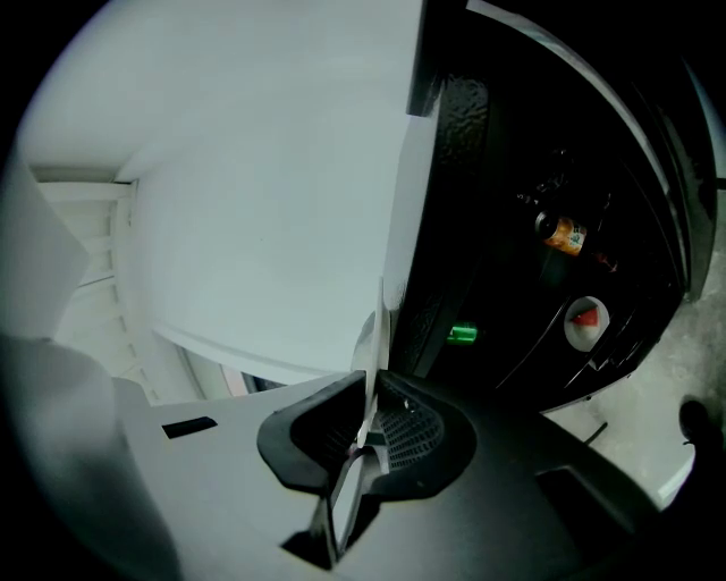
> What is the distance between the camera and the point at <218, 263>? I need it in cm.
50.0 centimetres
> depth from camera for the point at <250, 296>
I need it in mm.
526 millimetres
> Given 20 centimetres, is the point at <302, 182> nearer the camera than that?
No
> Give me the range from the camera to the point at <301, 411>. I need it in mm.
58 millimetres
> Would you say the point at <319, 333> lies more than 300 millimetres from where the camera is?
Yes
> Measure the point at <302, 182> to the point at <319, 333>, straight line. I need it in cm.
46.4 centimetres
